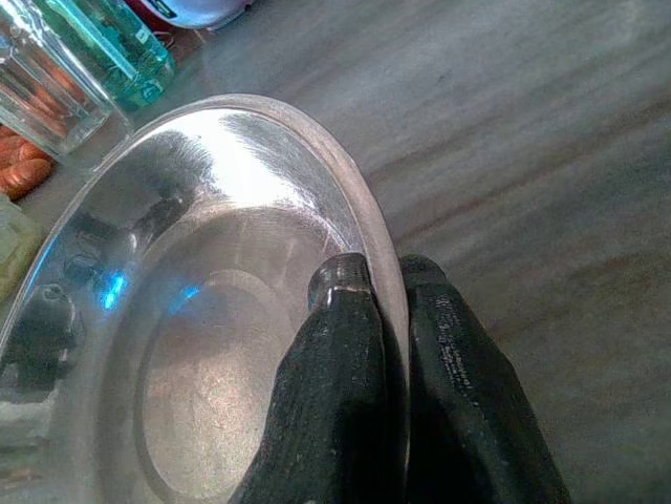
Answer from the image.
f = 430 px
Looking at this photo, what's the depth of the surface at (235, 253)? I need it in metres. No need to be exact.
0.15 m.
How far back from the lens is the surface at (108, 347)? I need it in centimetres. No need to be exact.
17 cm.
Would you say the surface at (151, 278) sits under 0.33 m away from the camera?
Yes.
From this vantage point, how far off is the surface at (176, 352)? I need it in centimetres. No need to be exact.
16 cm.
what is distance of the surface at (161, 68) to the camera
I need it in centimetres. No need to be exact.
36 cm.
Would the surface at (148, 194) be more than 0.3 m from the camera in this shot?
No.
